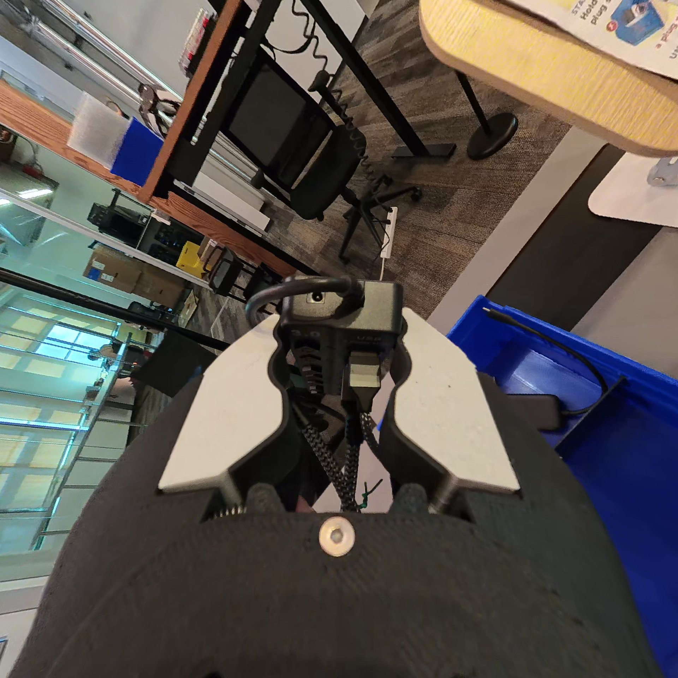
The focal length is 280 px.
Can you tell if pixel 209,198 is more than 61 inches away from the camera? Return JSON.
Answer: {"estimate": true}
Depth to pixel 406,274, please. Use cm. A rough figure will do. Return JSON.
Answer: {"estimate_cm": 162}
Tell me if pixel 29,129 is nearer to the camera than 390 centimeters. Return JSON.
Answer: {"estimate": true}
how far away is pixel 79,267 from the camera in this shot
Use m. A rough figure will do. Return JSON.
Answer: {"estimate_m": 4.62}
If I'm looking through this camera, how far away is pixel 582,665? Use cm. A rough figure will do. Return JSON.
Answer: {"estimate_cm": 4}
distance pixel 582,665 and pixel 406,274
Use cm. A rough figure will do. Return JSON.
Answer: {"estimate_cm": 167}
